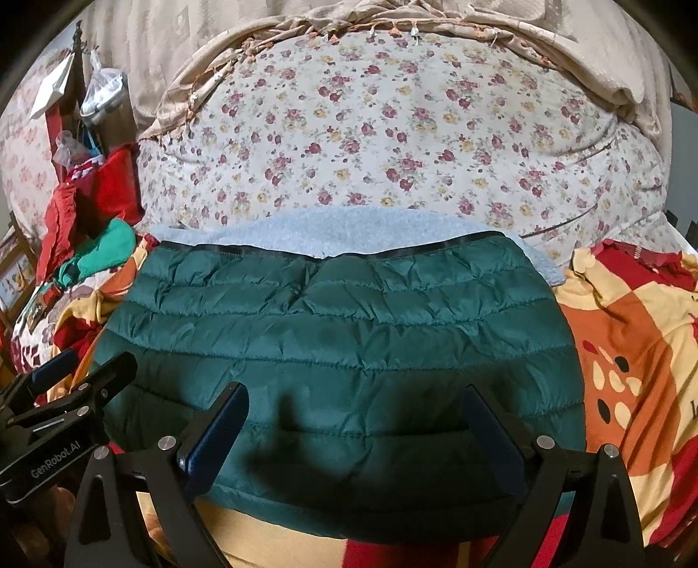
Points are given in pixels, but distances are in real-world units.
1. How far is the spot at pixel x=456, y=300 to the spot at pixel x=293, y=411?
About 14.8 centimeters, straight-line.
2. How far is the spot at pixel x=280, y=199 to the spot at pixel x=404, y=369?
About 44.8 centimeters, straight-line.
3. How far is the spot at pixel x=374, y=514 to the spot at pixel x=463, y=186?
About 48.3 centimeters, straight-line.
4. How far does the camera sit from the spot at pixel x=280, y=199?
Roughly 48.7 centimeters.
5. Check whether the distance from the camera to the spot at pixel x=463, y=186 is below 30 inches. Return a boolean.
true
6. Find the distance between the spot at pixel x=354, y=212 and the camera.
That's 42.8 centimeters.
